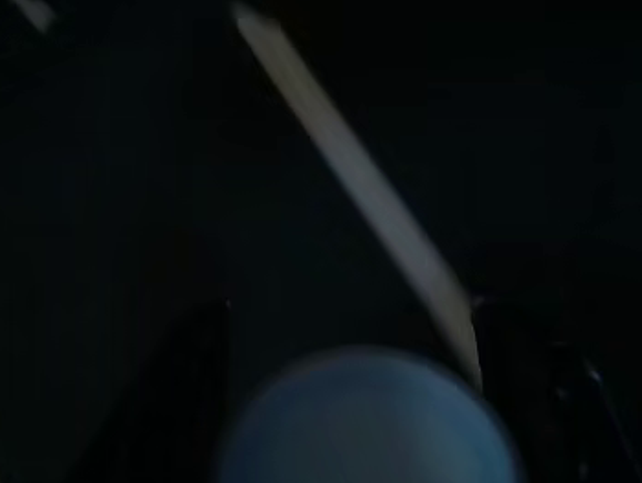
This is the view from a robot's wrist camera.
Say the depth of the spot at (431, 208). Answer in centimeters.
Roughly 57.1 centimeters.

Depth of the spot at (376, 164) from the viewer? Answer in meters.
The spot at (376, 164) sits about 0.580 meters away.

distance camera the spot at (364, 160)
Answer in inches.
I'd estimate 23.0 inches.

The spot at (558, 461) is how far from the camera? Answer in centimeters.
The camera is 7.6 centimeters from the spot at (558, 461).

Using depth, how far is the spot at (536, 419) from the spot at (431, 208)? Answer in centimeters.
Approximately 49.6 centimeters.

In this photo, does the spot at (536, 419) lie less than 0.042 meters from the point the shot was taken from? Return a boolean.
False

